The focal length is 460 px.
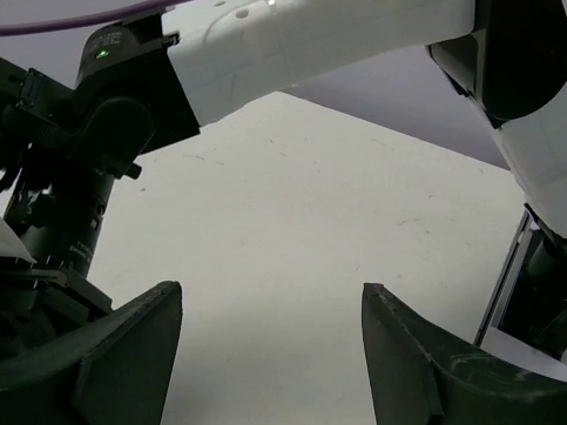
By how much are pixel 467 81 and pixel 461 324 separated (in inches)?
12.17

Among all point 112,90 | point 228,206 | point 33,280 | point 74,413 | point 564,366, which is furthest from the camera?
point 228,206

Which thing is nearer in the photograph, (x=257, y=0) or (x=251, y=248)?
(x=257, y=0)

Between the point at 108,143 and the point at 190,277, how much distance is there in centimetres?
30.4

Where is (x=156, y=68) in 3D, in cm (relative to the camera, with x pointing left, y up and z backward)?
(7.0, 7.9, -26.0)

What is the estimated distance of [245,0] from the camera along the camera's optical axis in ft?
0.895

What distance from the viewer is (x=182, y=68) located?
0.263 m

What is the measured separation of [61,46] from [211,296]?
0.508m

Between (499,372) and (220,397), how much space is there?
0.402 metres

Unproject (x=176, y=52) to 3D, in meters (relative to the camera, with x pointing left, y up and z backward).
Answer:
(0.059, 0.087, -0.258)

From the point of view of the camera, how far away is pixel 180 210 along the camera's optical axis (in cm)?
63.9

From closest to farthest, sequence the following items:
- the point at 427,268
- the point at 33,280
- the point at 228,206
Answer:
the point at 33,280 < the point at 427,268 < the point at 228,206

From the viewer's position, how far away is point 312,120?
0.851m

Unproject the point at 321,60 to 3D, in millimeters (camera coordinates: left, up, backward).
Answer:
(-23, 92, -284)

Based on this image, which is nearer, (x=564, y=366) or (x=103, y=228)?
(x=564, y=366)

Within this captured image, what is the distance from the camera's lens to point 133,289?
0.533 metres

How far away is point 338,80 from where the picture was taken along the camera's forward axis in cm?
90.3

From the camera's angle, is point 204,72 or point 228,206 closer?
point 204,72

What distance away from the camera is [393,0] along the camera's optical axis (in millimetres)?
271

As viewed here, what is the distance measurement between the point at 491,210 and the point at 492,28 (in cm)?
45.5

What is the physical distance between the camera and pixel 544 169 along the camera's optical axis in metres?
0.392

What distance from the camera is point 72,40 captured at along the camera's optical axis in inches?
30.15

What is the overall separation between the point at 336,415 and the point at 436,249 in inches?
10.95
